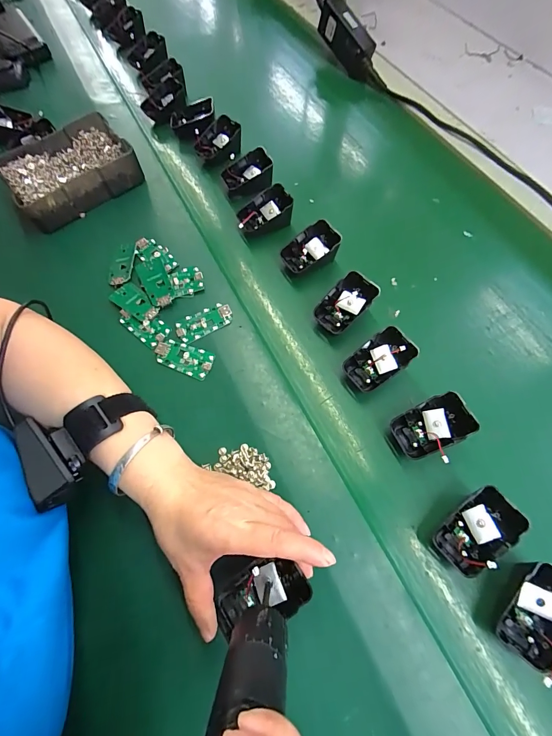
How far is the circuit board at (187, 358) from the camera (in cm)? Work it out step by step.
Edge pixels: (155, 347), (211, 370)
Actual span ≈ 6.5 cm
Apparent span = sqrt((211 - 155)^2 + (370 - 347)^2) = 61 px
Focal length ≈ 350 px
Distance = focal length * actual span / apparent span = 350 * 6.5 / 61 = 37.3 cm
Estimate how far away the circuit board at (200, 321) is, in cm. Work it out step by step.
Edge pixels: (176, 336), (231, 309)
Actual span ≈ 6.9 cm
Apparent span = sqrt((231 - 176)^2 + (336 - 309)^2) = 61 px
Distance = focal length * actual span / apparent span = 350 * 6.9 / 61 = 39.6 cm
